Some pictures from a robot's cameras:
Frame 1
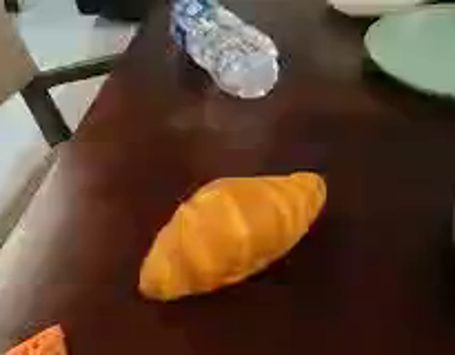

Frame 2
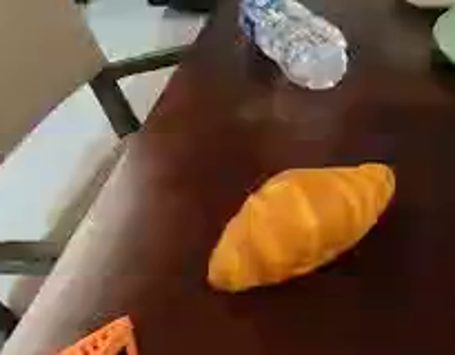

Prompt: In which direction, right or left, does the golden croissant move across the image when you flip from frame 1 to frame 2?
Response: right

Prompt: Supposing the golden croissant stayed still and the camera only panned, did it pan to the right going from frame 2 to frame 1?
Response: yes

